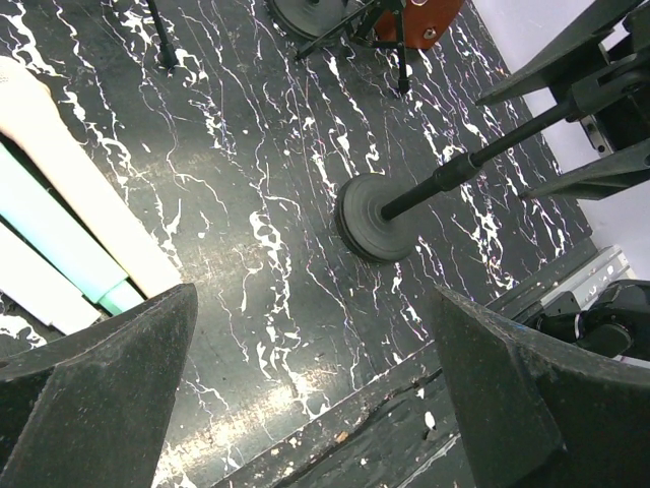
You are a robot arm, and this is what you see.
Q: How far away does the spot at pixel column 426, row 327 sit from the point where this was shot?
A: 45.4 cm.
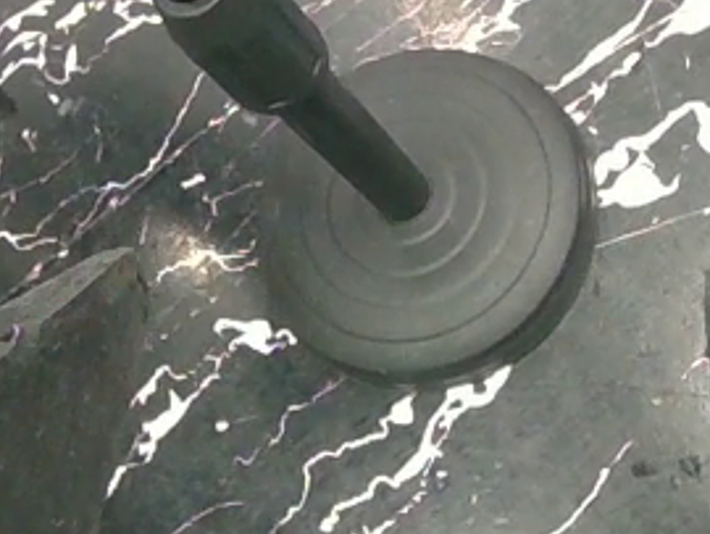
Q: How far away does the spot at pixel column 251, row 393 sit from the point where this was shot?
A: 33.6 cm.
